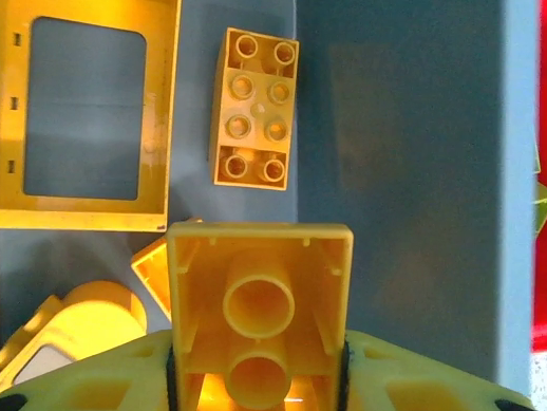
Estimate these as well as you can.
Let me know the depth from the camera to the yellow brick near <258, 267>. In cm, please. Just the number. 7.0
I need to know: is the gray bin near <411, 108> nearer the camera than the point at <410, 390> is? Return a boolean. false
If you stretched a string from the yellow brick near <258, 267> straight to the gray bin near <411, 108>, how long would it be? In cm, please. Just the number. 7.6
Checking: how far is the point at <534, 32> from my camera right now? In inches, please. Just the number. 3.6
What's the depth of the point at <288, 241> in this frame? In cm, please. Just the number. 7.6
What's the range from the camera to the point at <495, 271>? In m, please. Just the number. 0.095
